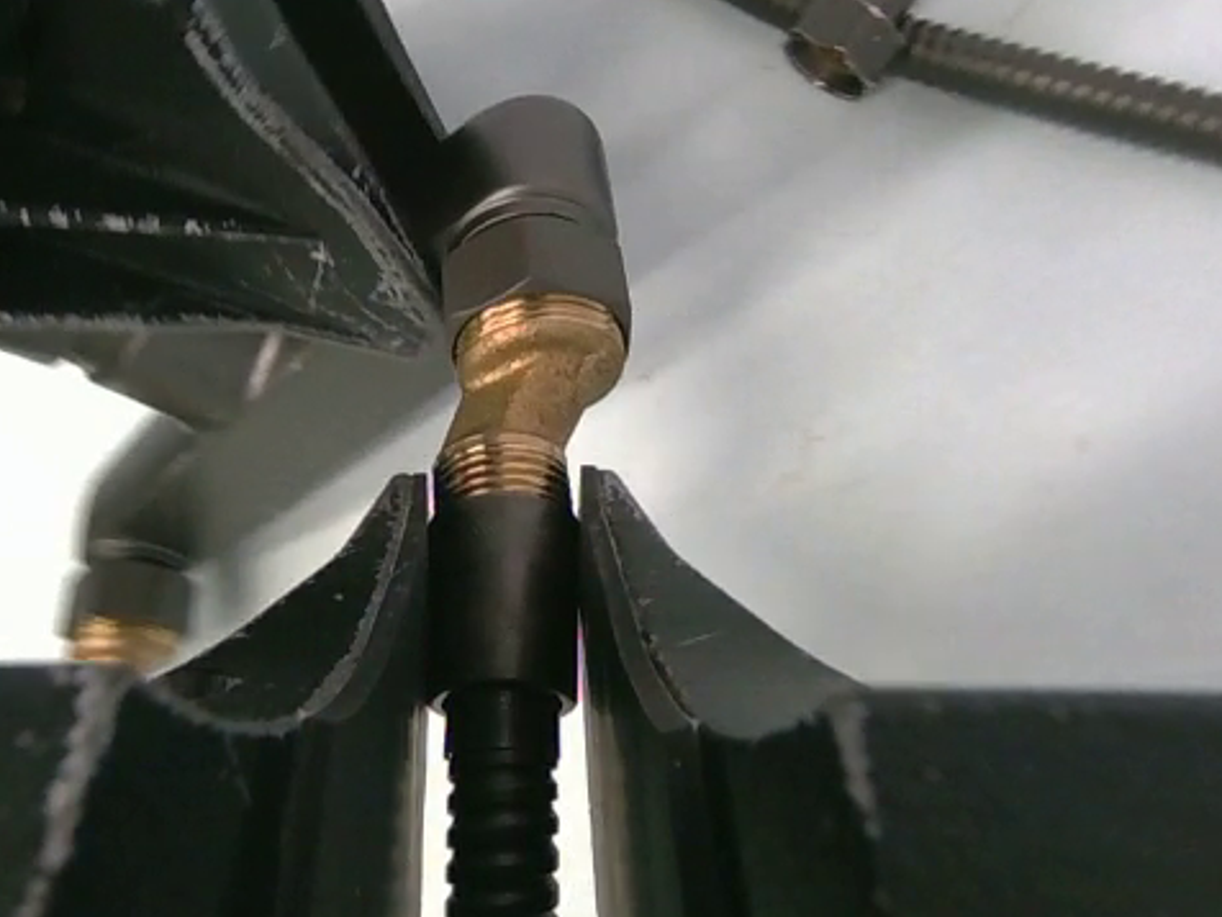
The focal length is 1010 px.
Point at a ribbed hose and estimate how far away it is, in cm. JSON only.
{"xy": [501, 725], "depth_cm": 12.3}
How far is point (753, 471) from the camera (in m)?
0.228
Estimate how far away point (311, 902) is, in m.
0.065
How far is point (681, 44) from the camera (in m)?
0.262
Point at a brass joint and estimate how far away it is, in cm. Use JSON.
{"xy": [537, 358], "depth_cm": 14.7}
